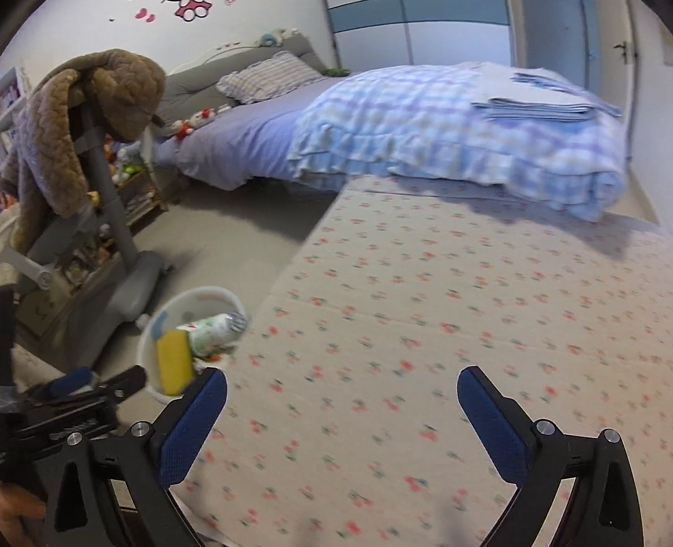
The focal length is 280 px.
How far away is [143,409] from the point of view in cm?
57.2

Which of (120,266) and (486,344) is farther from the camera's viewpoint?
(120,266)

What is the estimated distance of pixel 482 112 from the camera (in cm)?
34.8

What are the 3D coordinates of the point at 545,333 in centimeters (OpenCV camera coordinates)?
(22.4, 6.0, 23.3)

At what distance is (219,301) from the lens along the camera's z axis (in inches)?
15.60

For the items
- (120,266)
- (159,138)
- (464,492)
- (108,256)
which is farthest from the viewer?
(159,138)

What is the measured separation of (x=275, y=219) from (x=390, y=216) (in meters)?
0.749

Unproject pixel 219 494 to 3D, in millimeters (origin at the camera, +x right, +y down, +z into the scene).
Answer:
(-109, 198, 176)

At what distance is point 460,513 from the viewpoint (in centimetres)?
13.9

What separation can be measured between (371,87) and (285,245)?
1.947ft

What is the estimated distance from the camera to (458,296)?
0.955 feet

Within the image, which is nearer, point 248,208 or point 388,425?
point 388,425

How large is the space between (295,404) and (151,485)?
0.213 meters

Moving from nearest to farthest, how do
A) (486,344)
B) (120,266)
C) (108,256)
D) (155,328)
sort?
1. (486,344)
2. (155,328)
3. (120,266)
4. (108,256)

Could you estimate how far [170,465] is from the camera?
0.181 ft

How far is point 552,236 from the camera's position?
0.325m

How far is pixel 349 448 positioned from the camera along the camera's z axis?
201 millimetres

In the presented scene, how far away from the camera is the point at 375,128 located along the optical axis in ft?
1.558

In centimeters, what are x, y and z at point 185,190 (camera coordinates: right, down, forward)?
(-103.5, -58.6, 165.7)

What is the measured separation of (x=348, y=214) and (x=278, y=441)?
0.339 meters

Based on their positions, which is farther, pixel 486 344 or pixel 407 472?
pixel 486 344

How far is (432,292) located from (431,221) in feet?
0.449

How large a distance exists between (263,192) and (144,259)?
2.095 ft
